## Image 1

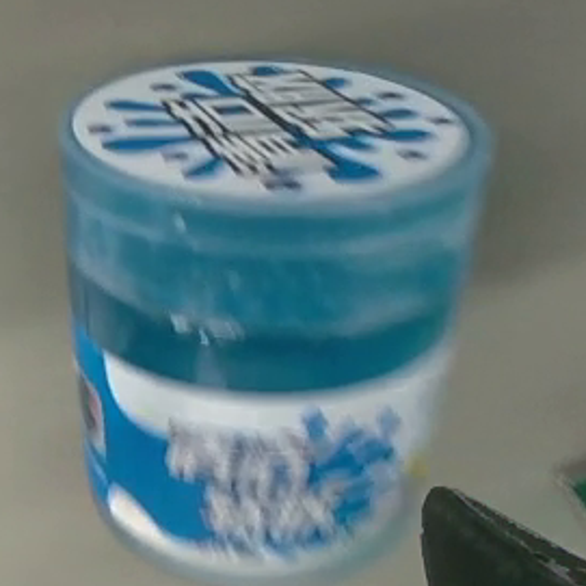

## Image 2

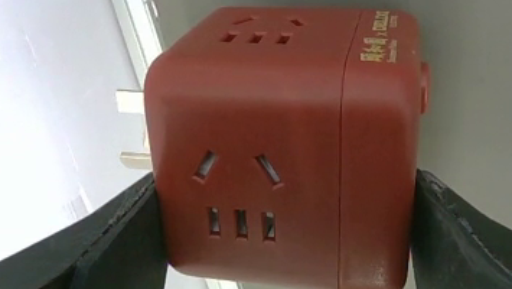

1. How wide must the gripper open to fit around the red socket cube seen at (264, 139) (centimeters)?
5.7 cm
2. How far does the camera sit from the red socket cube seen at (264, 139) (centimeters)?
11.5 cm
